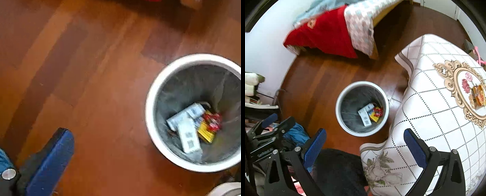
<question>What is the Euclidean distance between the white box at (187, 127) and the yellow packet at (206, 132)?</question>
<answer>Around 6.1cm, point to point.</answer>
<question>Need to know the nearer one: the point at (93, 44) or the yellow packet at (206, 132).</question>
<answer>The yellow packet at (206, 132), it seems.</answer>
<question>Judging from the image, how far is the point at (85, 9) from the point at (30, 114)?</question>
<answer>About 50.6cm apart.</answer>
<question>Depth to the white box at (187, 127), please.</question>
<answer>It's about 55.9cm away.</answer>
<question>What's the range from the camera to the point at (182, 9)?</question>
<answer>Approximately 76.6cm.</answer>
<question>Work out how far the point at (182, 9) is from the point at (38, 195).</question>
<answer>It's about 84.2cm.</answer>
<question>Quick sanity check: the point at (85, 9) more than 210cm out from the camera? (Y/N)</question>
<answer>N</answer>
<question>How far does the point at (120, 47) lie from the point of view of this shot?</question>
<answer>The point at (120, 47) sits about 78.0cm away.</answer>
